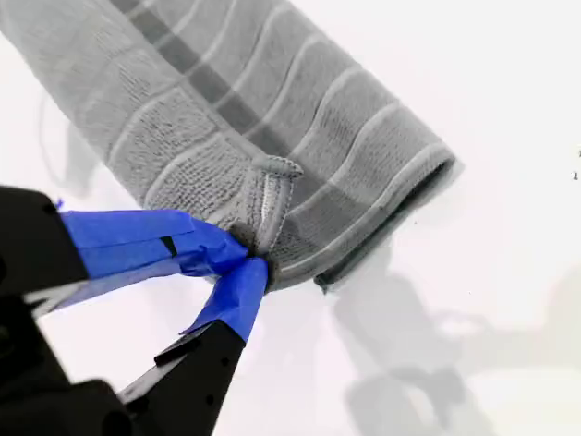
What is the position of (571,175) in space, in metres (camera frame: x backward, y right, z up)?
(-0.142, 0.096, 0.014)

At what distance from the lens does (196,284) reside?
24.1 cm

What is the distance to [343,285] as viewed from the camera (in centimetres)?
19.3

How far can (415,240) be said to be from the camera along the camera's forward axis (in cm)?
17.2

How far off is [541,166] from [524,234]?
0.02 m

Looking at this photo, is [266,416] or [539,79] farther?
[266,416]

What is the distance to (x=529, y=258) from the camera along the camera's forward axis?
149 millimetres

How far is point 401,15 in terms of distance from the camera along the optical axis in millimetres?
178

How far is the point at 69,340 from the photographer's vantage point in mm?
318

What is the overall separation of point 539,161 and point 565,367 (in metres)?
0.07

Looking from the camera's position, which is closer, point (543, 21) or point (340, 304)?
point (543, 21)

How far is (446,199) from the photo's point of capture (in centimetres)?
16.4

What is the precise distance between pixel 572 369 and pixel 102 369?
0.916 feet

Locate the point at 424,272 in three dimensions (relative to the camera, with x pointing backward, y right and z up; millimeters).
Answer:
(-171, 55, -22)

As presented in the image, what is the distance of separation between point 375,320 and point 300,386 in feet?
0.20

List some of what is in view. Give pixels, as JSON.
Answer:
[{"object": "towel", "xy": [272, 116]}]

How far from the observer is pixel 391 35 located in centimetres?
18.0

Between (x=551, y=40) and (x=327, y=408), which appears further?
(x=327, y=408)
